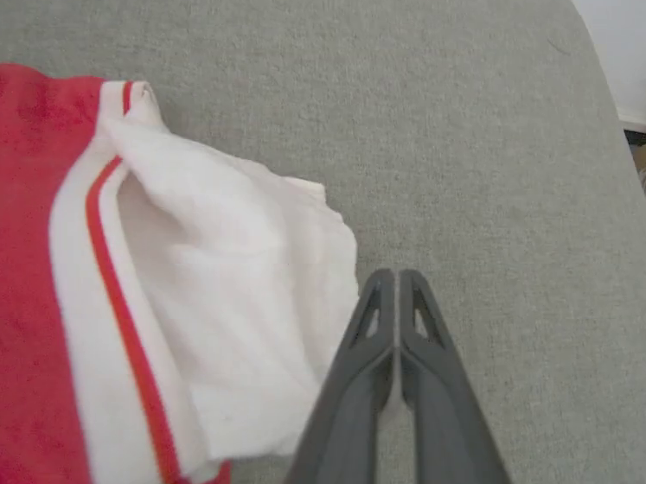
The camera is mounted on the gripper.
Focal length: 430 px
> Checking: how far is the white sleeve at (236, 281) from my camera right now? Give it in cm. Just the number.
13.5
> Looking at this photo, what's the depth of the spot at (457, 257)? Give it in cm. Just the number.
20.7
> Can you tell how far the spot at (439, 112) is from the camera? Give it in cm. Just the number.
23.7
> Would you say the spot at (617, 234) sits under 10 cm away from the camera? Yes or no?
no
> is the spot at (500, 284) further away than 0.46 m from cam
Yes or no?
no
